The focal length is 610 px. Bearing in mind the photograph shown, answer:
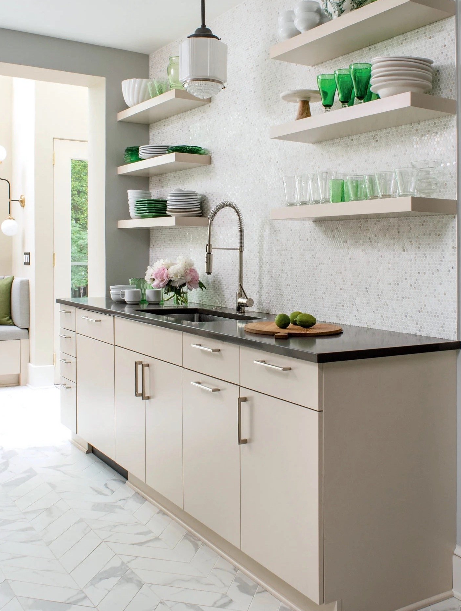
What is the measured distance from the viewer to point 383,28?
2223mm

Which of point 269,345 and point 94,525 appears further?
point 94,525

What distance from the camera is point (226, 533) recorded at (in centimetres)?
224

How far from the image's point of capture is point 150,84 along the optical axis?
372cm

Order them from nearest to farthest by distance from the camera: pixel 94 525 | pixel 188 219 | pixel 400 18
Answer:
pixel 400 18 < pixel 94 525 < pixel 188 219

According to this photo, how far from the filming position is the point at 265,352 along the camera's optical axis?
6.55 ft

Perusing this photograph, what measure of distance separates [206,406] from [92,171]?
2.43 metres

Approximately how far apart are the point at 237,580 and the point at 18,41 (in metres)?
3.24

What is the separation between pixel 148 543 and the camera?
2.47 m

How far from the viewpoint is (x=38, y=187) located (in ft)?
17.2

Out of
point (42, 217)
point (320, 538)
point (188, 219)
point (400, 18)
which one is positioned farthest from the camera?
point (42, 217)

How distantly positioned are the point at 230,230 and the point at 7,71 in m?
1.83

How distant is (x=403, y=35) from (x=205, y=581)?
2.11 meters

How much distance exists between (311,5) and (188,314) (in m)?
1.66

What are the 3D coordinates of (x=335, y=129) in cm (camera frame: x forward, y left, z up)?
(237, -41, 68)

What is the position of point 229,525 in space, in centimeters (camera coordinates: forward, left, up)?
(223, 0, -80)

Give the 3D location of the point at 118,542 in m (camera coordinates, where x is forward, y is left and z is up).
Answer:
(2.47, 0.45, -0.95)

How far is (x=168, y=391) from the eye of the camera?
2625 millimetres

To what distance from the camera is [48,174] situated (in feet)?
17.4

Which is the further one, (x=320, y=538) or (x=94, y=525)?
(x=94, y=525)

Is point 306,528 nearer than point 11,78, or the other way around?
point 306,528

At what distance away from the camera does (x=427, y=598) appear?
205 centimetres

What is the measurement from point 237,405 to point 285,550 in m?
0.49
